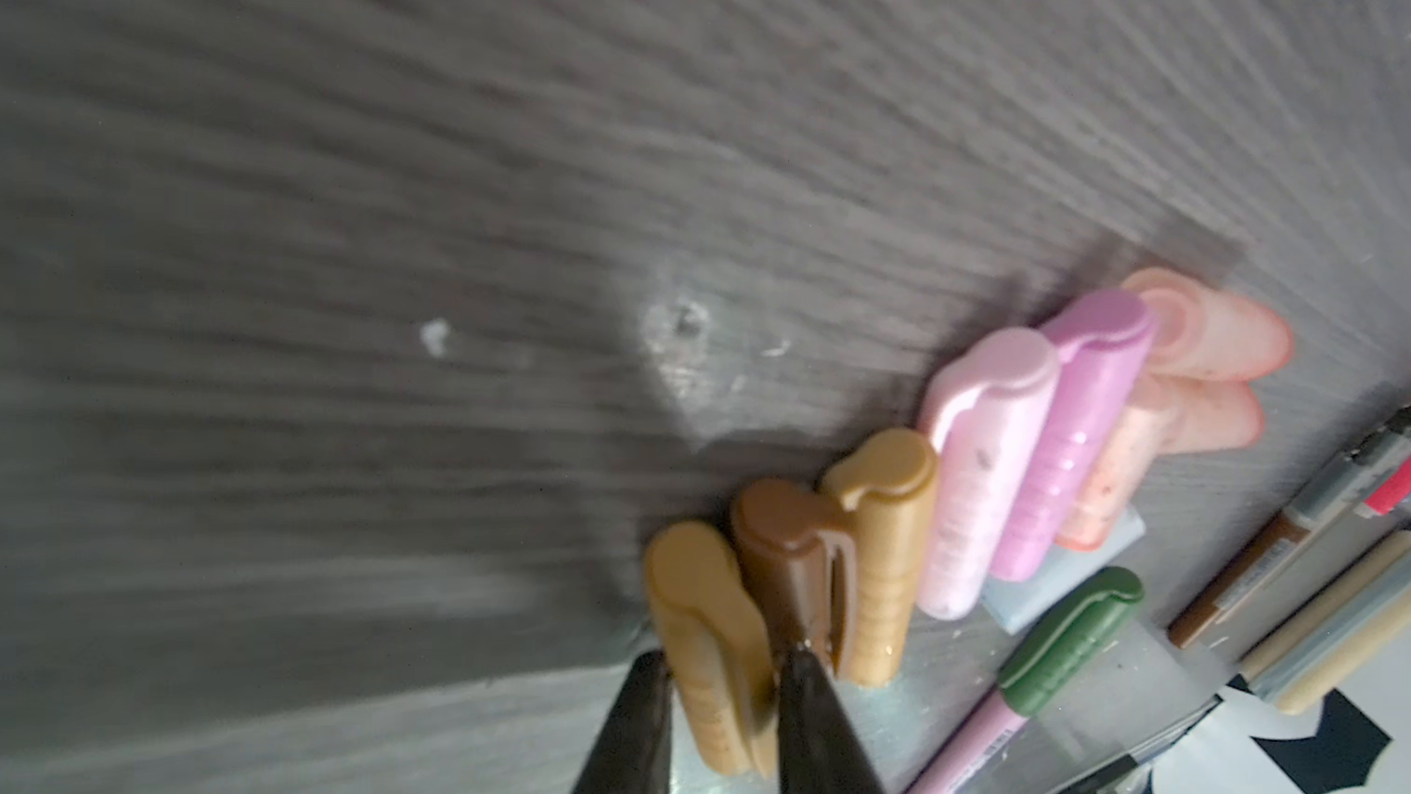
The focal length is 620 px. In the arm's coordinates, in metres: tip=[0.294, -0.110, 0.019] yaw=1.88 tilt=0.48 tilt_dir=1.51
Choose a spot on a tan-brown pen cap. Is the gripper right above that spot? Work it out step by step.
Tan-brown pen cap: at (708, 622)
Going straight down, the gripper lands at: (716, 696)
Gap right in the image ≈ -0.002 m
Gap up in the image ≈ 0.021 m
Image right, in the arm's axes = (cos(yaw), sin(yaw)) = (cos(1.88), sin(1.88)) = (-0.304, 0.953)
Image up, in the arm's axes = (-sin(yaw), cos(yaw)) = (-0.953, -0.304)
Move = gap right × image right + gap up × image up = -0.002 × (-0.304, 0.953) + 0.021 × (-0.953, -0.304) = (-0.019, -0.008) m
Target = tip + move = (0.294, -0.110) + (-0.019, -0.008) = (0.275, -0.118) m
Distance to move = √((-0.019)² + (-0.008)²) = 0.021 m
Lined up (within 0.02 m)? 0.021 ≥ 0.02, so no
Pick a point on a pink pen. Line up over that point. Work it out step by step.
Pink pen: at (987, 401)
Going straight down, the gripper lands at: (716, 696)
Gap right in the image ≈ 0.041 m
Gap up in the image ≈ 0.039 m
Image right, in the arm's axes = (cos(yaw), sin(yaw)) = (cos(1.88), sin(1.88)) = (-0.304, 0.953)
Image up, in the arm's axes = (-sin(yaw), cos(yaw)) = (-0.953, -0.304)
Move = gap right × image right + gap up × image up = 0.041 × (-0.304, 0.953) + 0.039 × (-0.953, -0.304) = (-0.050, 0.027) m
Target = tip + move = (0.294, -0.110) + (-0.050, 0.027) = (0.244, -0.083) m
Distance to move = √((-0.050)² + 0.027²) = 0.057 m
Already lined up (within 0.02 m)? 0.057 ≥ 0.02, so no
